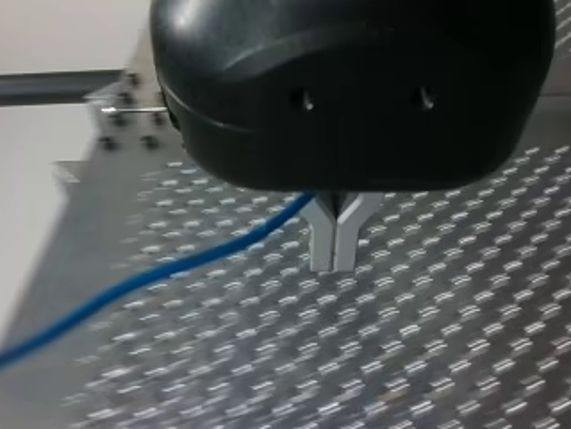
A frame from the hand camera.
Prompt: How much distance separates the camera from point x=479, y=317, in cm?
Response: 26.6 cm

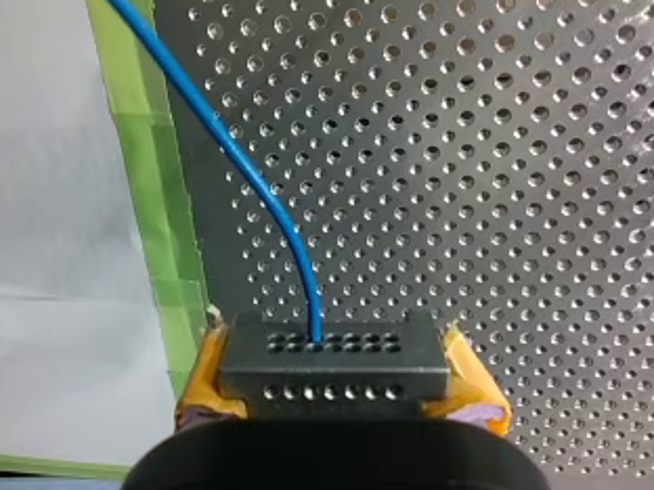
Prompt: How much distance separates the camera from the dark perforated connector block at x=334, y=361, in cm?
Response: 12.2 cm

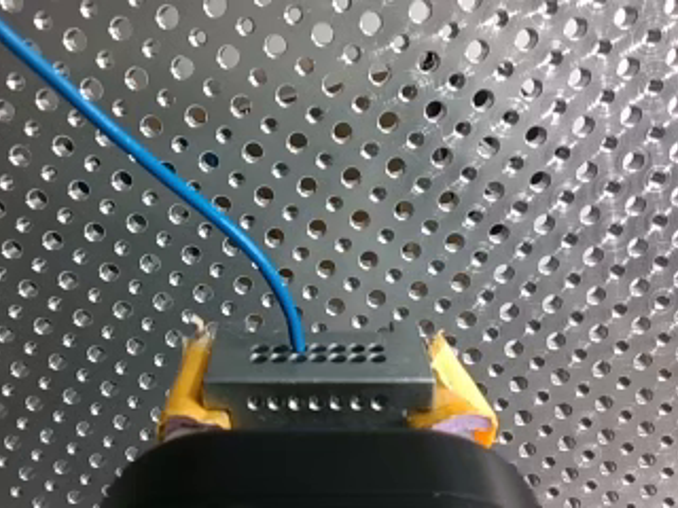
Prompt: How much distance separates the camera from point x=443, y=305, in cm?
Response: 31.0 cm

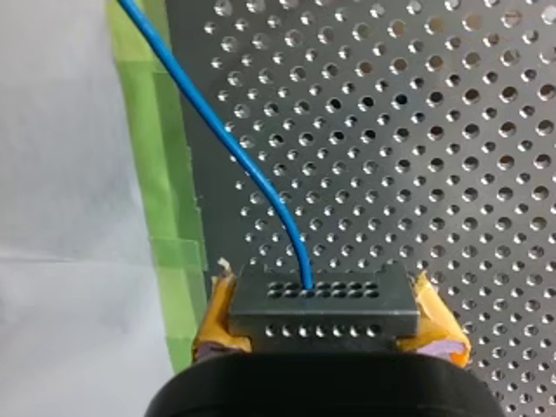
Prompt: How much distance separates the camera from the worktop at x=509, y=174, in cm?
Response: 30.7 cm

